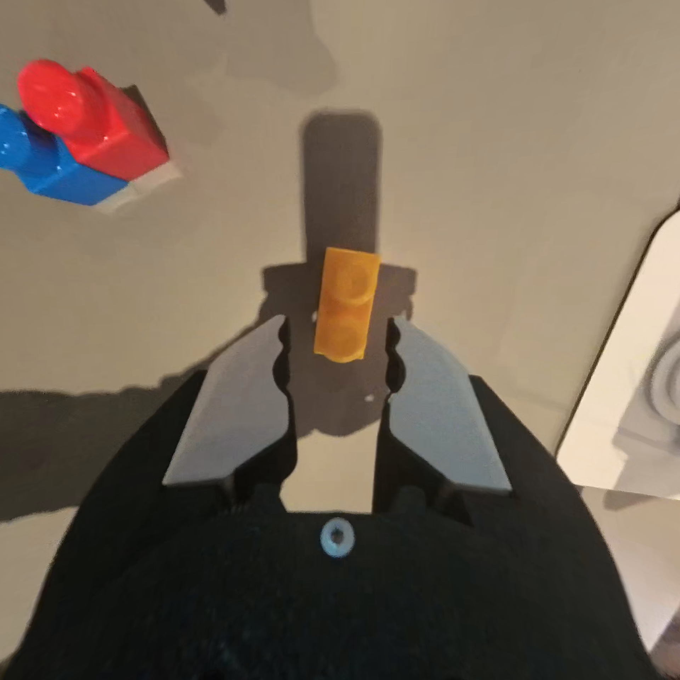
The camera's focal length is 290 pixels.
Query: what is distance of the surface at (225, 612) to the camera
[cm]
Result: roughly 4.1 centimetres
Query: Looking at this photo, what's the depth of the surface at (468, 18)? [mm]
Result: roughly 164 millimetres
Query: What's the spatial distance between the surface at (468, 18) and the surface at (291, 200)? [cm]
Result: roughly 14.3 centimetres
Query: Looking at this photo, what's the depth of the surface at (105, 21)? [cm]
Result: roughly 16.0 centimetres
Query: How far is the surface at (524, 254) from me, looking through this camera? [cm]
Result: roughly 19.9 centimetres
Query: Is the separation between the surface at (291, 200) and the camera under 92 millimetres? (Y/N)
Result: N
